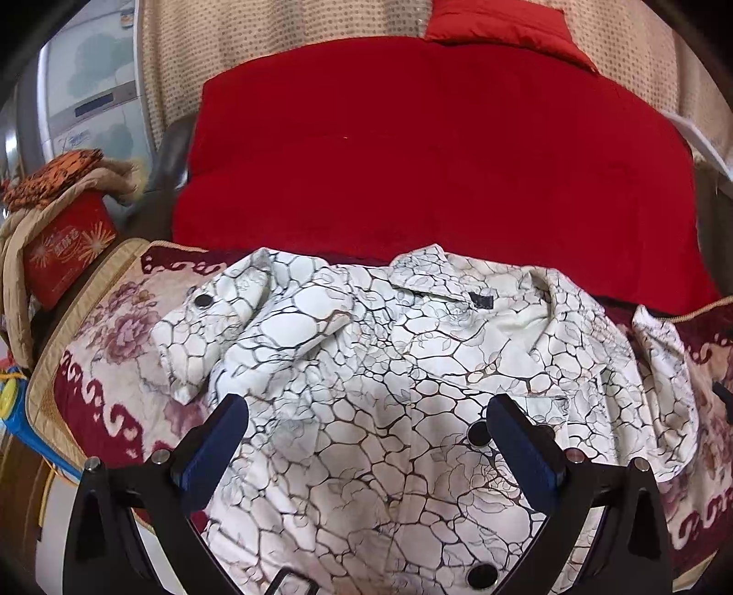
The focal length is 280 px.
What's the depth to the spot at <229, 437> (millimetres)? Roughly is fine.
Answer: 91 millimetres
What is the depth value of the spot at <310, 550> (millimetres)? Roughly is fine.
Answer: 150 millimetres
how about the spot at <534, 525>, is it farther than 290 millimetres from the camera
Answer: No
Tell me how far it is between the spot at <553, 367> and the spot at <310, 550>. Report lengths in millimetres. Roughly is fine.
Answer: 270 millimetres
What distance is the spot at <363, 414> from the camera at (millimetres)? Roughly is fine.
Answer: 247 millimetres
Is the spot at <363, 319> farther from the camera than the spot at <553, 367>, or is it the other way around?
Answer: The spot at <363, 319>
